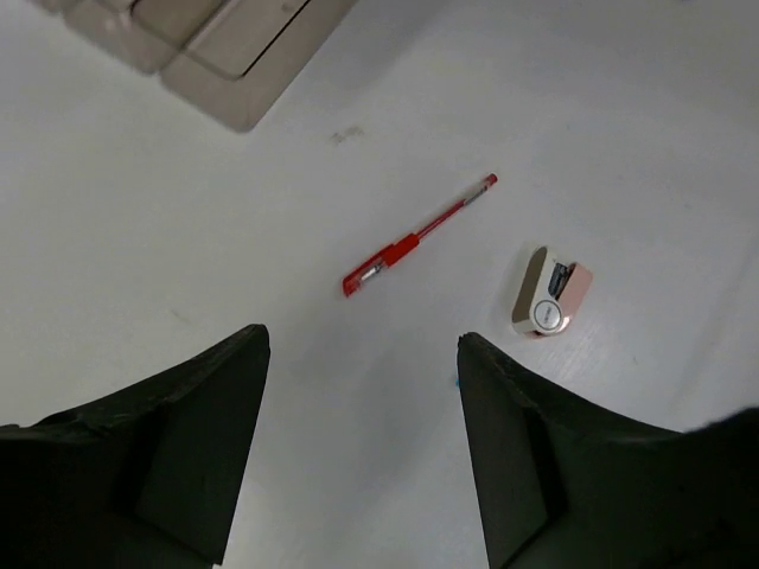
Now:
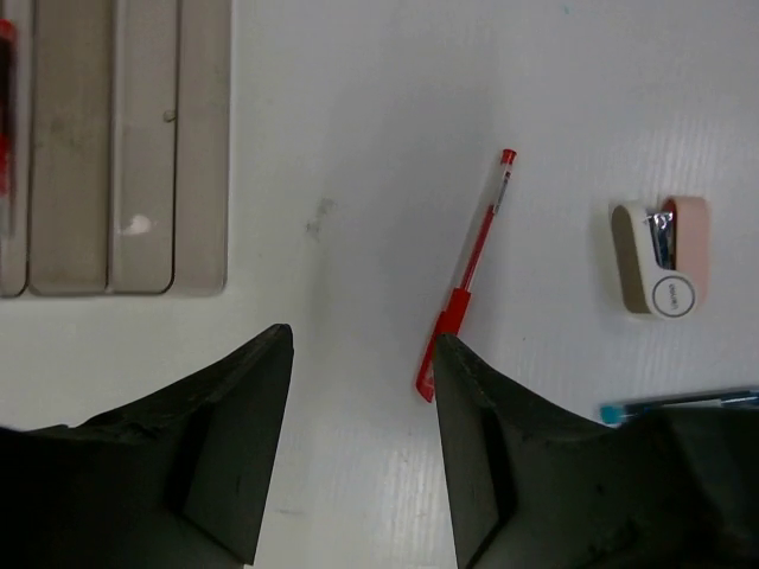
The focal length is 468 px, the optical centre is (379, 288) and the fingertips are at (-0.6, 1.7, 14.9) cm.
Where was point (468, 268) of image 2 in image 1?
[427, 226]
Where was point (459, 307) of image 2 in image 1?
[405, 248]
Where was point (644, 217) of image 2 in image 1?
[554, 258]
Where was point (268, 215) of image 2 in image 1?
[314, 108]
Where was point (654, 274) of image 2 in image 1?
[543, 294]
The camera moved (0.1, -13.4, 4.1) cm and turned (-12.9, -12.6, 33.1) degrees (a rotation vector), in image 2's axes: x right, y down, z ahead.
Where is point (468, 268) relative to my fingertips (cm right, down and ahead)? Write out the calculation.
In image 1: (427, 226)
Lens distortion: small
Corrected for the turn = (427, 226) rotated by (12.9, 12.6, -33.1) degrees = (457, 65)
Disparity in y = 65 - 268 = -203 px
Pixels from centre = 65 - 288 = -223 px
Depth = (focal length × move down - pixels from centre × move ahead) / disparity = (468 × (-13.4) - (-223) × 4.1) / (-203) = (-6271.2 - (-914.3)) / (-203) = -5356.9 / (-203) = 26.4 cm
Right of the camera = (x - centre x) × depth / focal length = (468 - 379) × 26.4 / 468 = 5.0 cm
Down from the camera = (y - centre y) × depth / focal length = (268 - 288) × 26.4 / 468 = -1.1 cm
Offset = (right, down, depth) - fingertips = (5.0, -1.1, 26.4) - (-0.6, 1.7, 14.9) = (5.6, -2.8, 11.5) cm
If I closed now, would that point be between the fingertips? no
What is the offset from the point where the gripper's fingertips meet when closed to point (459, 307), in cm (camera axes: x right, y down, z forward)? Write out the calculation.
In image 1: (405, 248)
Lens distortion: small
Corrected for the turn = (405, 248) rotated by (12.9, 12.6, -33.1) degrees = (449, 101)
Disparity in y = 101 - 307 = -206 px
Pixels from centre = 101 - 288 = -187 px
Depth = (focal length × move down - pixels from centre × move ahead) / disparity = (468 × (-13.4) - (-187) × 4.1) / (-206) = (-6271.2 - (-766.7)) / (-206) = -5504.5 / (-206) = 26.7 cm
Right of the camera = (x - centre x) × depth / focal length = (459 - 379) × 26.7 / 468 = 4.6 cm
Down from the camera = (y - centre y) × depth / focal length = (307 - 288) × 26.7 / 468 = 1.1 cm
Offset = (right, down, depth) - fingertips = (4.6, 1.1, 26.7) - (-0.6, 1.7, 14.9) = (5.2, -0.6, 11.8) cm
If I closed now, would that point be between the fingertips? no
